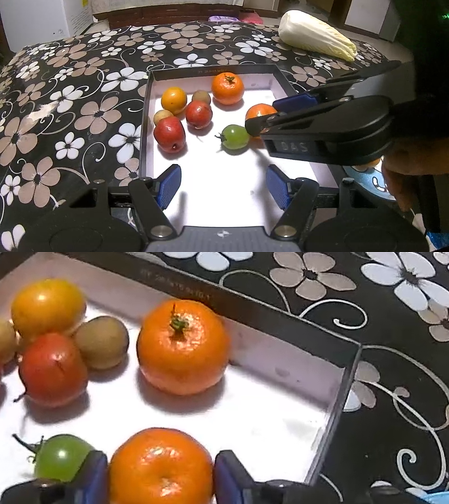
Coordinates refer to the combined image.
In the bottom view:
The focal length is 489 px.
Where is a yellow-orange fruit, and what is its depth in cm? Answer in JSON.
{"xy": [48, 309], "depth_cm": 22.5}
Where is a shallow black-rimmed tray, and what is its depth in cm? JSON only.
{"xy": [341, 382], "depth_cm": 20.0}
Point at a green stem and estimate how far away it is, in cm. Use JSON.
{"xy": [180, 327], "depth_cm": 20.3}
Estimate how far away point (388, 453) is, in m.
0.212
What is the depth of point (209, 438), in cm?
21.1
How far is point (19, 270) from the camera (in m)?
0.248
